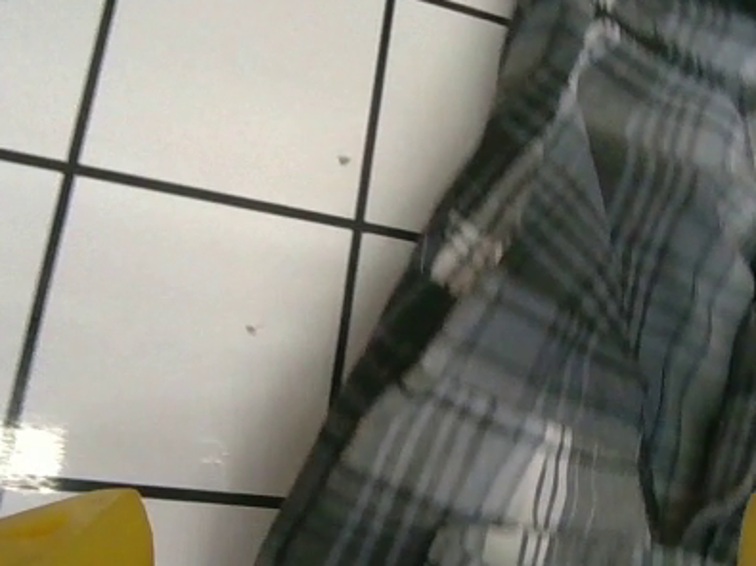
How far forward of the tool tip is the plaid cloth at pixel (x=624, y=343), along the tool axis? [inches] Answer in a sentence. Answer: Depth-wise, along the approach, the plaid cloth at pixel (x=624, y=343) lies in front of the fingers by 6.6 in.
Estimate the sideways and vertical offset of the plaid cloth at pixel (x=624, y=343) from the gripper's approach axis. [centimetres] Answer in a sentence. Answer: To center the plaid cloth at pixel (x=624, y=343) on the tool axis, the gripper moves 6.8 cm to the right and 8.1 cm down.
